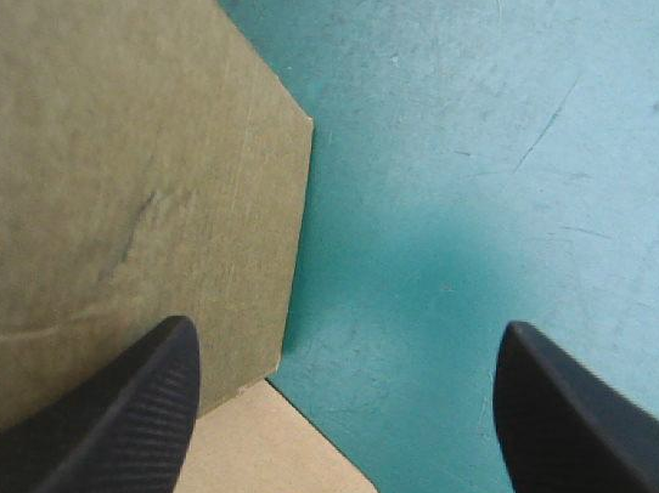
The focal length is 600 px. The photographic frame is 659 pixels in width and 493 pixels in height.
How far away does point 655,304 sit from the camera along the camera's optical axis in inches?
9.11

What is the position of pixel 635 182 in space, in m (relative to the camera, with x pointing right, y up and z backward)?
(0.118, 0.025, -0.230)

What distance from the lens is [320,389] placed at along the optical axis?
10.12 inches

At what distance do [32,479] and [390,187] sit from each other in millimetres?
194

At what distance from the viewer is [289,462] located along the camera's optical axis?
0.259 meters

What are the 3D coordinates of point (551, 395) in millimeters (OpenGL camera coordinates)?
(34, -23, -95)

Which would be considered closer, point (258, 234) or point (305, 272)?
point (258, 234)

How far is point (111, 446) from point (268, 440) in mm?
185

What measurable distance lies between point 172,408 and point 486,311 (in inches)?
6.40

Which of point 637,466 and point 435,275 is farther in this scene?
point 435,275

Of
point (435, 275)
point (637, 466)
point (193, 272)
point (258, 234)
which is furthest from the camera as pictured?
point (435, 275)

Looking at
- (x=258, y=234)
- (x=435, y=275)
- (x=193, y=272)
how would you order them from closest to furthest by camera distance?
1. (x=193, y=272)
2. (x=258, y=234)
3. (x=435, y=275)

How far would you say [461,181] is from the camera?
0.242 meters

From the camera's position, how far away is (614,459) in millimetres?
76

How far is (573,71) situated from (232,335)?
164 mm

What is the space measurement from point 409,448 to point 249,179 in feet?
0.456

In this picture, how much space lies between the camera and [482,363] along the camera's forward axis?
24.5cm

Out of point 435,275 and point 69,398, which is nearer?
point 69,398

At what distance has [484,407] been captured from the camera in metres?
0.246

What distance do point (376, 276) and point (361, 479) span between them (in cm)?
8.3

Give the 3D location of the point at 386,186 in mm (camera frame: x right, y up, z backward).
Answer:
(23, 25, -247)

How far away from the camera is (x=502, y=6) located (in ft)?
0.767

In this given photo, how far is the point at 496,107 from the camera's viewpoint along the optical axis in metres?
0.237
